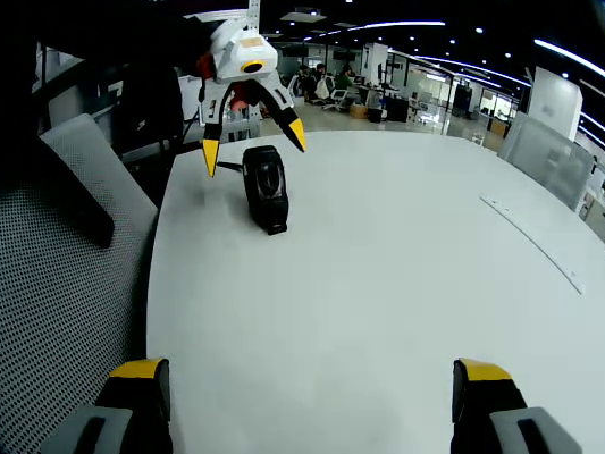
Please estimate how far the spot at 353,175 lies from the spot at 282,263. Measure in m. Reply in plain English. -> The spot at 353,175 and the spot at 282,263 sit about 0.256 meters from each other.
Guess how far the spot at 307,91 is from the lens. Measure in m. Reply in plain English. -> Relative to the camera, the spot at 307,91 sits at a depth of 4.801 meters.
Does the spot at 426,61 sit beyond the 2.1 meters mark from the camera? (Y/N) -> Y.
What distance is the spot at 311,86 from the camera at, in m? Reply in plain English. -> The camera is separated from the spot at 311,86 by 4.728 meters.
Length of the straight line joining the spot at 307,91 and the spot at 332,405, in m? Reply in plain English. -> The estimated distance from the spot at 332,405 to the spot at 307,91 is 5.648 meters.
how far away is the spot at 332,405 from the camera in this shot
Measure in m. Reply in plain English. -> The range from the camera to the spot at 332,405 is 0.135 meters.
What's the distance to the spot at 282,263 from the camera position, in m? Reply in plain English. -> The spot at 282,263 lies at roughly 0.251 meters from the camera.
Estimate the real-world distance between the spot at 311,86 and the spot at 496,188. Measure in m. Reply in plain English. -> The spot at 311,86 and the spot at 496,188 are 5.240 meters apart.
